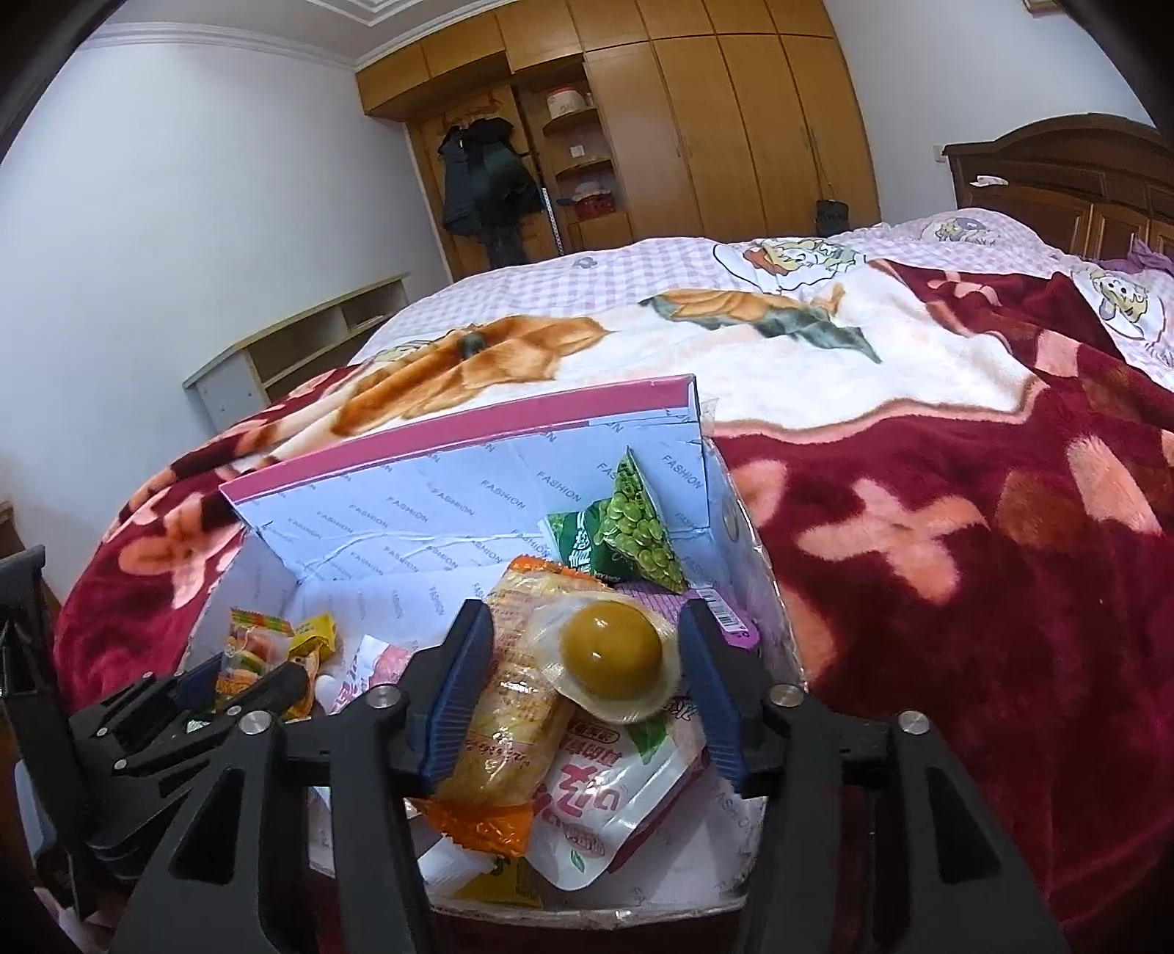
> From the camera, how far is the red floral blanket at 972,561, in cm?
Roughly 12.9 cm.
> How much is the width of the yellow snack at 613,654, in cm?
Best guess: 2.7 cm.
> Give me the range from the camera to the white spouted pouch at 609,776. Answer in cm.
Looks like 10.4 cm.
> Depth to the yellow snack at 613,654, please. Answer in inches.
Looks like 4.4 in.
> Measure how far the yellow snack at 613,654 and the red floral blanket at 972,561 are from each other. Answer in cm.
My estimate is 14.7 cm.
